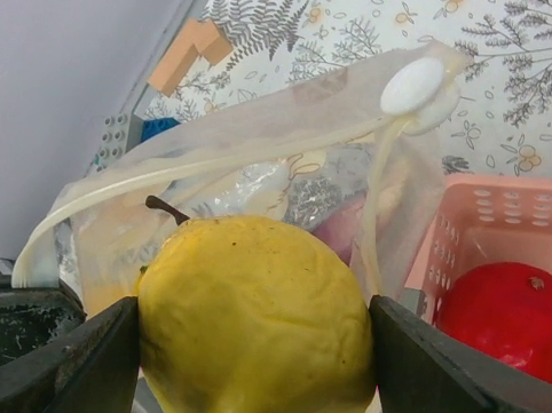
After a 4 centimetres push forward along its pointing axis, is the end effector still shy of the red fruit at [513, 311]? Reply YES or NO.
Answer:
YES
How much do the fingers need to go left or right to get in line with the red fruit at [513, 311], in cm?
Answer:
About 12.8 centimetres to the right, I think.
Quick sanity check: is the yellow pear at [255, 323] closer than 4.3 centimetres to the end effector tips? Reply YES or NO.
Answer:
YES
